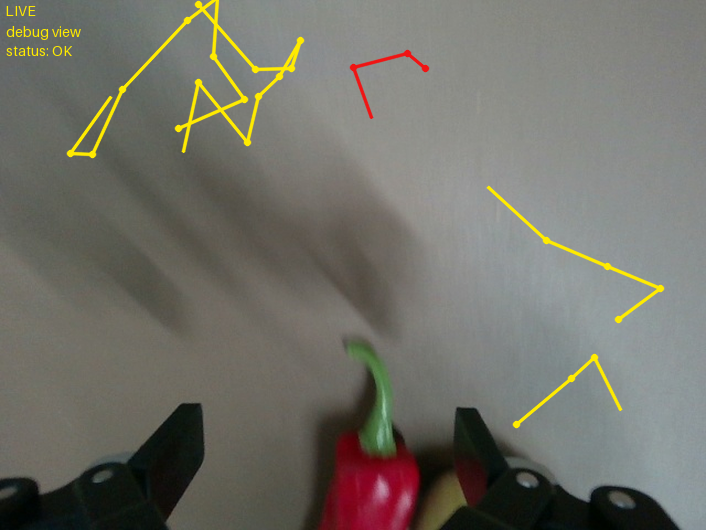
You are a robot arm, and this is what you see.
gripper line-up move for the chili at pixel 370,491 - Right 1.6 cm and down 4.0 cm.
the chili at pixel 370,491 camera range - 19.2 cm.
